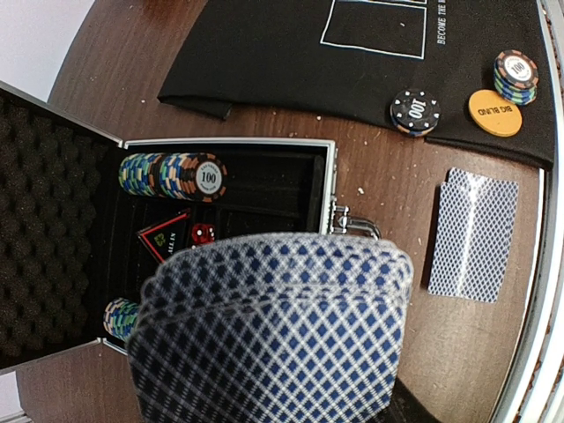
Point (340, 200) — depth, in cm?
Answer: 23.0
Checking: how far is point (171, 80) from my camera right now, in cm?
Answer: 26.6
Say how far point (226, 210) is from point (340, 200). Report lengths in cm.
Answer: 9.3
Tell me the distance from the viewpoint to point (538, 155). Report lengths in cm.
Answer: 17.5
please estimate depth for point (315, 120)
Report lengths in cm.
Answer: 24.2
How much distance separates the camera from point (226, 210), in cm?
Answer: 23.9
